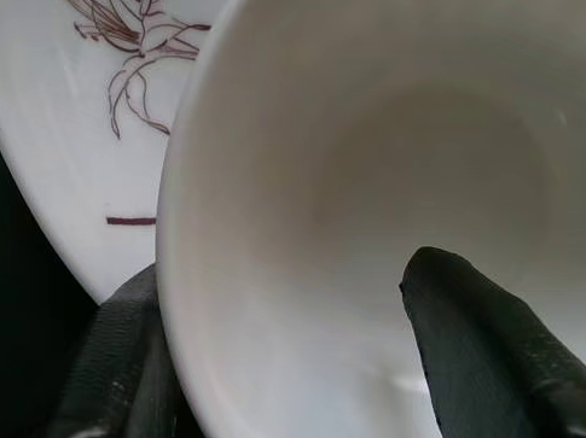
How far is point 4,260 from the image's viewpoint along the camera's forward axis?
0.097m

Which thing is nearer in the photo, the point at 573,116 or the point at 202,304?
the point at 202,304

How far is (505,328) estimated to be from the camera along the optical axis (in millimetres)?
70

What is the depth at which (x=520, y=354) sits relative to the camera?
66 mm

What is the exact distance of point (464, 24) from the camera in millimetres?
104

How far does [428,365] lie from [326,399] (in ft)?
0.082

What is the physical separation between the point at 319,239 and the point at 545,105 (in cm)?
6.2

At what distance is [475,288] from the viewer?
0.081m

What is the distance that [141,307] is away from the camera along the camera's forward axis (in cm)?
7.2

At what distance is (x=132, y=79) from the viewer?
107mm

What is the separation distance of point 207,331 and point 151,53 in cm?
6.6

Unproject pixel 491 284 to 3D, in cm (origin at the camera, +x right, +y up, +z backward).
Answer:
(3.2, -1.1, -8.2)

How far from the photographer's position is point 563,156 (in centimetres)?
12.6

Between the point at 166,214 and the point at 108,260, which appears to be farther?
the point at 108,260

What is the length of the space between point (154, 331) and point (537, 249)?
101mm

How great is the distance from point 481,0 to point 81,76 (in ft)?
0.272

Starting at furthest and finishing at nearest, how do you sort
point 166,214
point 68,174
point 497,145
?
point 497,145 → point 68,174 → point 166,214

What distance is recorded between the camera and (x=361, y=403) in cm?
11.3

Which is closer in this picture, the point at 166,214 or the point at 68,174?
the point at 166,214

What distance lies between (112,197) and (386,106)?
0.213 feet

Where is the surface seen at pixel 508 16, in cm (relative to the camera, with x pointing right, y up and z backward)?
(4.3, 4.1, -10.4)

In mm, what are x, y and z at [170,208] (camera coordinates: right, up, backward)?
(-16, 1, -63)

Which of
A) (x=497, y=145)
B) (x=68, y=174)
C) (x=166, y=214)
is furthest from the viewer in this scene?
(x=497, y=145)
